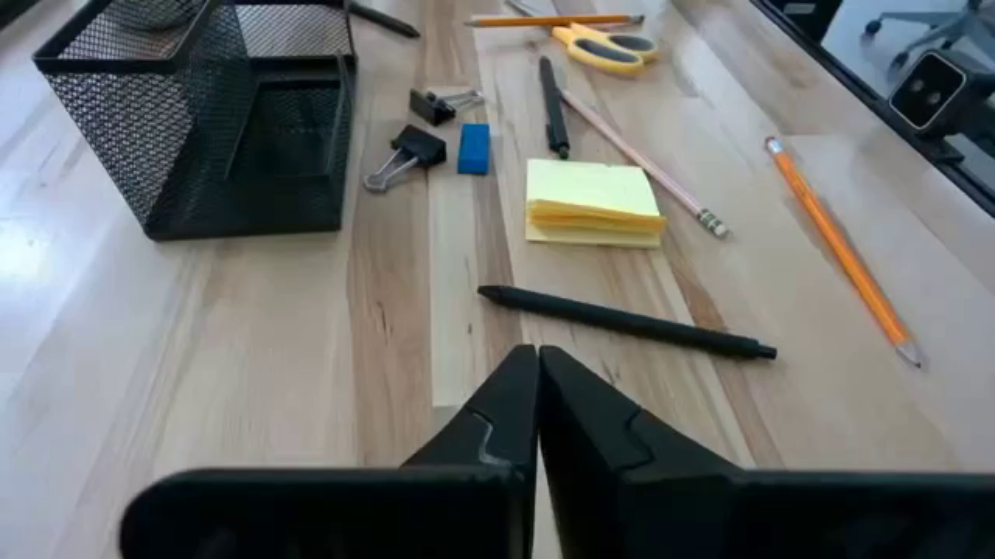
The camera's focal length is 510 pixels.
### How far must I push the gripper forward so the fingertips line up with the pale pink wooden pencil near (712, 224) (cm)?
around 20.1 cm

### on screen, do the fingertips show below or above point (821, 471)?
above

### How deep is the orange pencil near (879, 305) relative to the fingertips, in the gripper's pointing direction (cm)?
around 14.7 cm

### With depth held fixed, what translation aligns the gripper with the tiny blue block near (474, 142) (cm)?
2.9 cm left, 3.0 cm up

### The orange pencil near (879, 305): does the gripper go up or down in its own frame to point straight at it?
down

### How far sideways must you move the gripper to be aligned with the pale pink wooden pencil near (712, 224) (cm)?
11.7 cm right

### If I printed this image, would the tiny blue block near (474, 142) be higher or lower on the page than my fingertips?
higher

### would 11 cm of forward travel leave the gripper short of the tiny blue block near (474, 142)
yep

